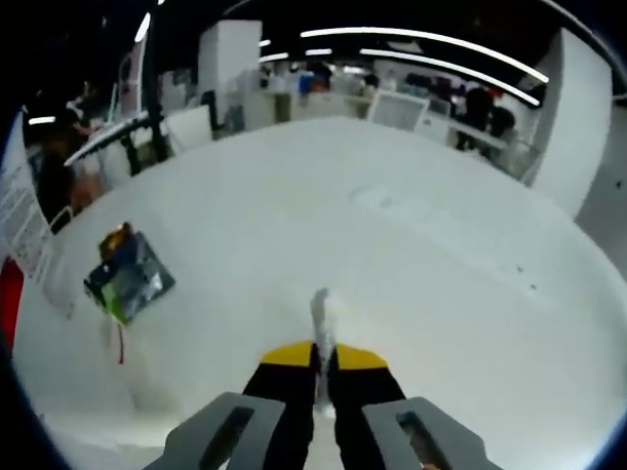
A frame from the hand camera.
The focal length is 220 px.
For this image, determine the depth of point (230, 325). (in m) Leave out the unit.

0.138

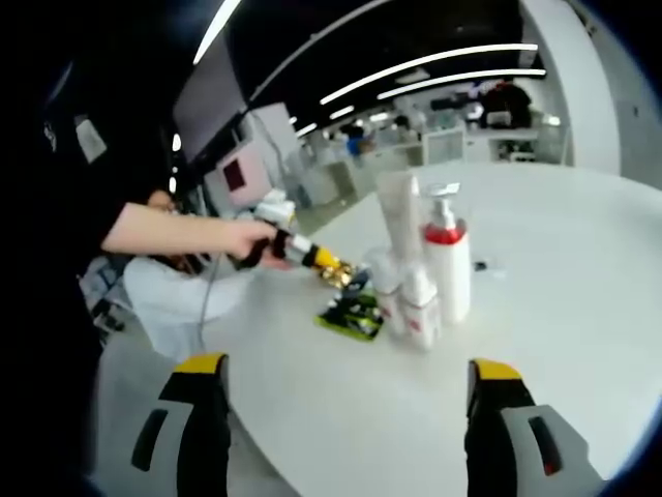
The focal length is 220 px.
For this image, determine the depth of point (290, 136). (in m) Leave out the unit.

3.870

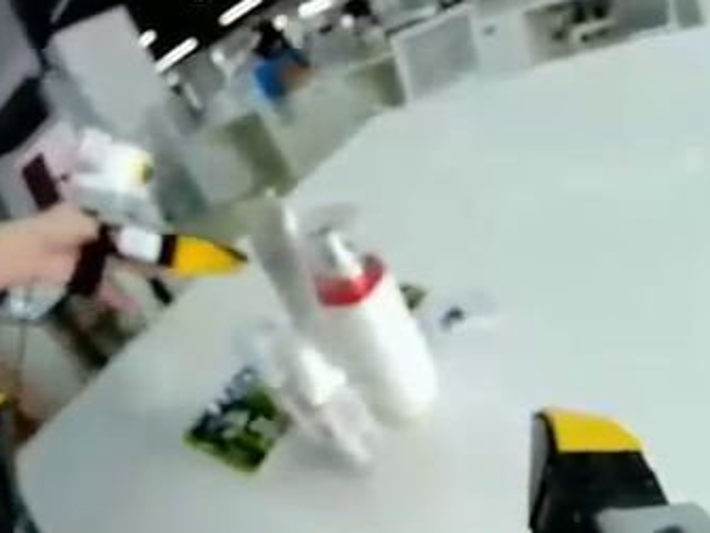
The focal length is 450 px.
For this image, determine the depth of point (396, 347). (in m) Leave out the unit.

0.287

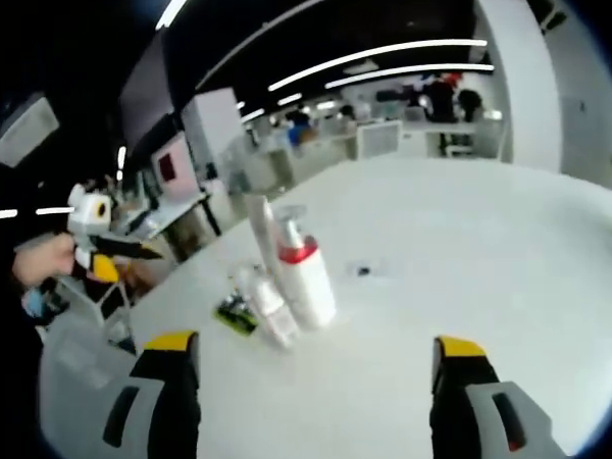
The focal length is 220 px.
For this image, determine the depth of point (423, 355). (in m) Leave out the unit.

0.188

